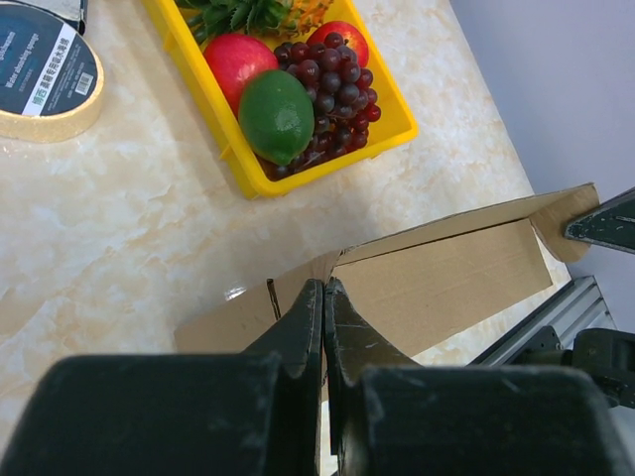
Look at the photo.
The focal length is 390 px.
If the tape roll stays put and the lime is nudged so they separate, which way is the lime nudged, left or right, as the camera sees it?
Right
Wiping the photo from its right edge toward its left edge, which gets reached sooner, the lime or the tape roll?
The lime
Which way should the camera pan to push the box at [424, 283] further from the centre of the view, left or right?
Left
